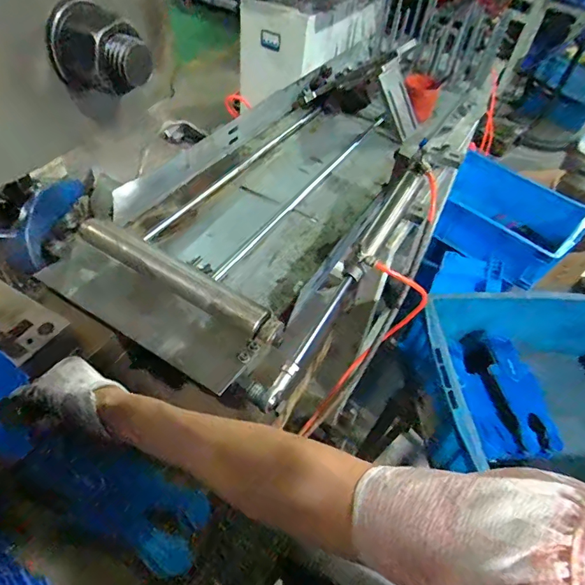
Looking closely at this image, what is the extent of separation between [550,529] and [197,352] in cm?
37.0

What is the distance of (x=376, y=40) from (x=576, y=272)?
1397 millimetres

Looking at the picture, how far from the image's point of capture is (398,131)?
2.998ft

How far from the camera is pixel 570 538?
0.205 metres

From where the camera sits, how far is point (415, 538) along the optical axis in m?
0.233

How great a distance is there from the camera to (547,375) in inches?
30.77

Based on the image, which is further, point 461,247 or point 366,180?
point 461,247

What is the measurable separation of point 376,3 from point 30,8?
1936 millimetres

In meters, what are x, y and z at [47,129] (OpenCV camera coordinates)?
(-0.130, -0.087, 0.232)

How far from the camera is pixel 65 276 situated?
0.550m

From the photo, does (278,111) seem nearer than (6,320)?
No

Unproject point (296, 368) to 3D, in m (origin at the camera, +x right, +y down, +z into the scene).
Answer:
(0.004, 0.086, 0.492)

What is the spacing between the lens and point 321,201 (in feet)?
2.441

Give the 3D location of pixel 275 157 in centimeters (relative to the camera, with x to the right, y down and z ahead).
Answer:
(-3.2, -25.6, 82.4)

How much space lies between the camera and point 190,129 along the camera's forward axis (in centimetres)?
259.2

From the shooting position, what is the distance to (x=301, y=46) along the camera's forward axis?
1620mm

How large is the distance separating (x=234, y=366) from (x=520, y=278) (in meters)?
1.211

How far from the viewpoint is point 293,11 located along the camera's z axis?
1.558 metres

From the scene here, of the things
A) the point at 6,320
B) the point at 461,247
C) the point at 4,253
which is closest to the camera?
the point at 6,320

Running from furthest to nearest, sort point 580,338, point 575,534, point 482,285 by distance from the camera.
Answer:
point 482,285 > point 580,338 > point 575,534

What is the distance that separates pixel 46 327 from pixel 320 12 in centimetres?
152.8

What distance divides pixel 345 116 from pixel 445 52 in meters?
1.087

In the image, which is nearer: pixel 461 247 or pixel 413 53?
pixel 461 247
